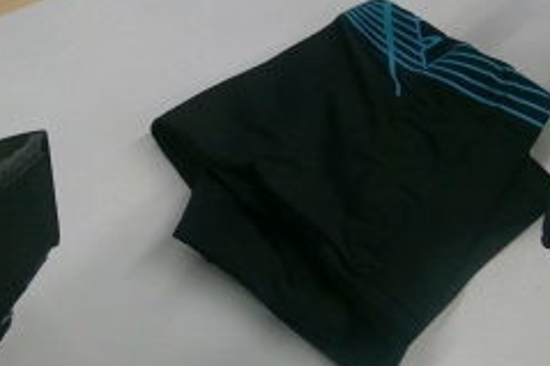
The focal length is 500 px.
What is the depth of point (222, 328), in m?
0.219
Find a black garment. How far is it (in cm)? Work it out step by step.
Location: (348, 155)
Edges: (244, 72), (484, 261)
Apparent size = √((484 - 244)² + (261 - 72)²) = 305 px
True size ≈ 16.7 cm
Depth = focal length × true size / apparent size = 500 × 16.7 / 305 = 27.4 cm
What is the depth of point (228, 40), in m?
0.360
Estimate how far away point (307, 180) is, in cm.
23.2
